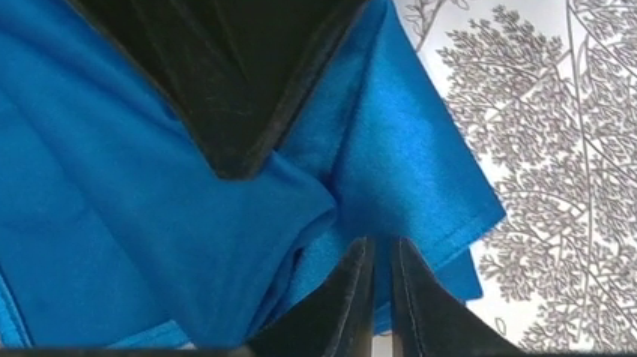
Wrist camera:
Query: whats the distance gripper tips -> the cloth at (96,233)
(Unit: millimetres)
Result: 92
